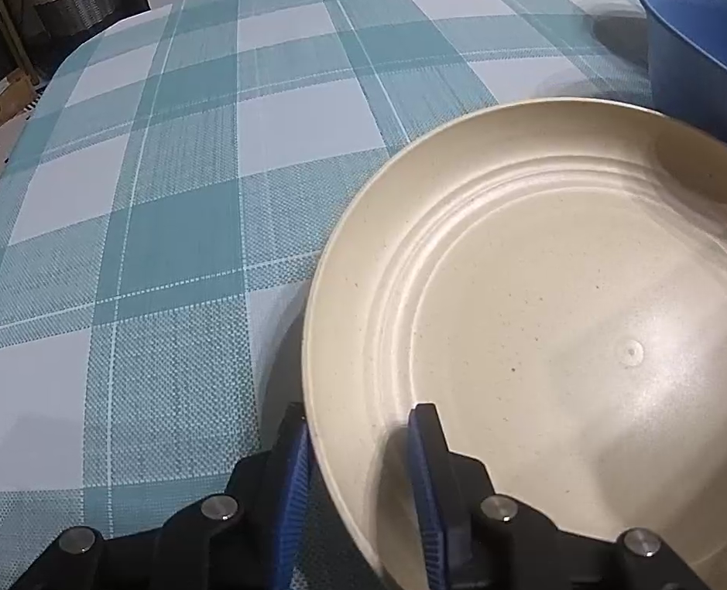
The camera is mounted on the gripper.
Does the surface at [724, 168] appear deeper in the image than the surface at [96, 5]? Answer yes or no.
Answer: No.
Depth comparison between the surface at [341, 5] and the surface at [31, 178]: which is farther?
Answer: The surface at [341, 5].
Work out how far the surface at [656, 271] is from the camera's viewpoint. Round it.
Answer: 17 cm.
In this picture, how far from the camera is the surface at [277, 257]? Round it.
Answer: 21 cm.
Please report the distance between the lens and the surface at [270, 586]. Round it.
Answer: 6 cm.
